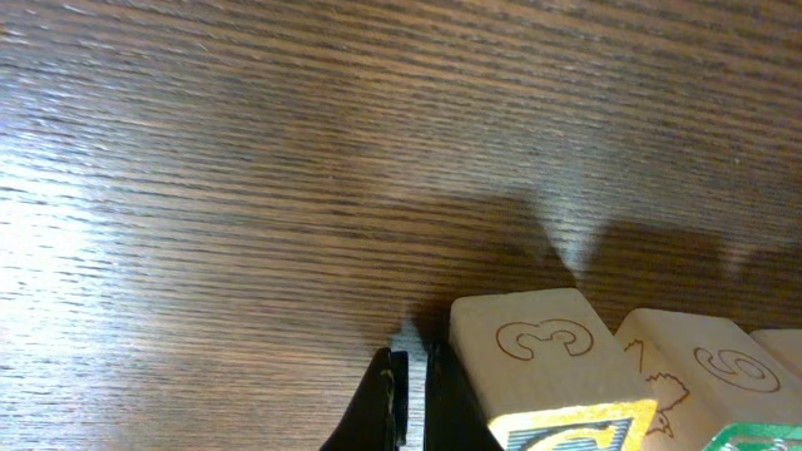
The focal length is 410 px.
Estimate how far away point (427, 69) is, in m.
0.067
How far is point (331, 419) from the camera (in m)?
0.109
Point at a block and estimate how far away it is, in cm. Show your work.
Position in the image: (564, 395)
Edge pixels: (465, 369), (633, 369)
Size in pixels = 633 - 465 = 168 px
Actual size ~ 3.1 cm
Distance from the camera = focal length * actual size / size in pixels = 410 * 3.1 / 168 = 7.6 cm
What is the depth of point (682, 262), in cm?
9.2
